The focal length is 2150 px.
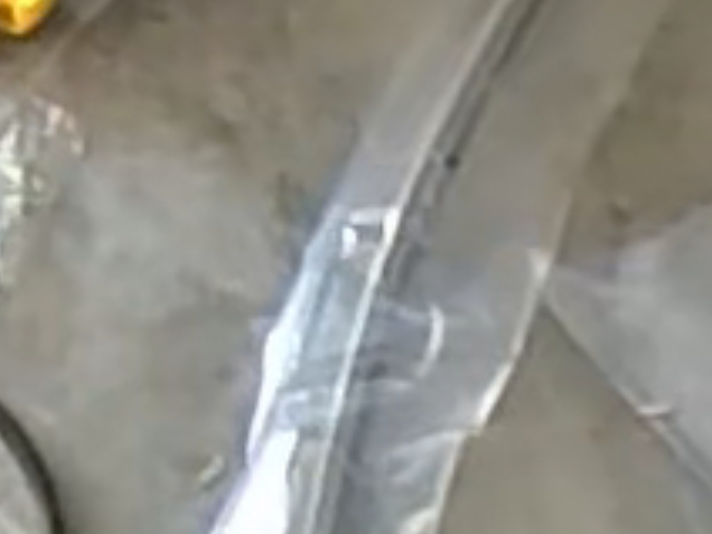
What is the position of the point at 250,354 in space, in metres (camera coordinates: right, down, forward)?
(-0.032, 0.027, 0.654)

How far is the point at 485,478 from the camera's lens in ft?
2.112

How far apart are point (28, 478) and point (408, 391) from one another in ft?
0.378

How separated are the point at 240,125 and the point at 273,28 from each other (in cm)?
3.6

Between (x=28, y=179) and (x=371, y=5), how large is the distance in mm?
124

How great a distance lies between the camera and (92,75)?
0.687m

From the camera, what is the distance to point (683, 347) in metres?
0.632

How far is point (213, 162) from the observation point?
679 mm

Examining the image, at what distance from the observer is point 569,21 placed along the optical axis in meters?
0.688

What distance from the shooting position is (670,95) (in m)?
0.680

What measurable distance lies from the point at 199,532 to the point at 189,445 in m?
0.031

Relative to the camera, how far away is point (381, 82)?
687 millimetres

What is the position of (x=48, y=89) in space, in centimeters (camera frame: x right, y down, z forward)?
(-9.7, -5.6, 68.4)

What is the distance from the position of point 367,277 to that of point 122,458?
0.300ft

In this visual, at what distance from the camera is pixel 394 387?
62.8 cm

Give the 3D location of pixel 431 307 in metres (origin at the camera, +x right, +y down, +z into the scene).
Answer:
(0.022, 0.012, 0.634)

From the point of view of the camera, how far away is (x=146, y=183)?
67.6cm

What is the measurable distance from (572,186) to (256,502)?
15.0 cm
